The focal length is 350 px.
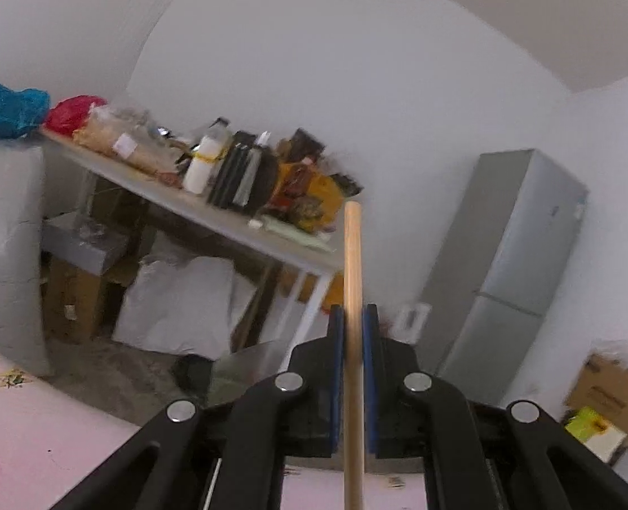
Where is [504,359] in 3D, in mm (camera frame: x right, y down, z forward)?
(1140, 660, 1817)

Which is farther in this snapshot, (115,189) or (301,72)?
(301,72)

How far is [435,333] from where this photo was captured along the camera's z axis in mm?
1963

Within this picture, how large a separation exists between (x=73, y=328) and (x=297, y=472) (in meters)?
1.106

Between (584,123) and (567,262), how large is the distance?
1.158m

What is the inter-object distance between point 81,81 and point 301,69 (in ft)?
4.557

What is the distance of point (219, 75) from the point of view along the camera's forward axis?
6.426ft

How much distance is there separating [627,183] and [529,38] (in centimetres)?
136.7

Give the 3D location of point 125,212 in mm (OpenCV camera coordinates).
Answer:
(-1004, -208, 1639)

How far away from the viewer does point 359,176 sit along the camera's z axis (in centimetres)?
212.2

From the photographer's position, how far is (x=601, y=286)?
1470mm

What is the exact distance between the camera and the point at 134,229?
1.719 m

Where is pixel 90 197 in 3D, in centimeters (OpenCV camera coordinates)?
(-115.3, -26.6, 148.9)

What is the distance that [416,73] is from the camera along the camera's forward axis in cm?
204.5

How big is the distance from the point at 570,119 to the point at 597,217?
39.63 inches

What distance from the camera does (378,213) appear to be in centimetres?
217.4

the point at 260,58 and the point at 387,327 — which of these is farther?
the point at 387,327

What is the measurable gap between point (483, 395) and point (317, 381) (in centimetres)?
222.8

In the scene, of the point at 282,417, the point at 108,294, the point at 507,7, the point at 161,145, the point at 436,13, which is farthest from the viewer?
the point at 436,13

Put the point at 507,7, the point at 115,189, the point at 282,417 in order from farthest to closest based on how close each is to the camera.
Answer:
the point at 507,7
the point at 115,189
the point at 282,417

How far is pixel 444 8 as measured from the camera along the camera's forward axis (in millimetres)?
1979

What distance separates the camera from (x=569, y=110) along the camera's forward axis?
6.877ft
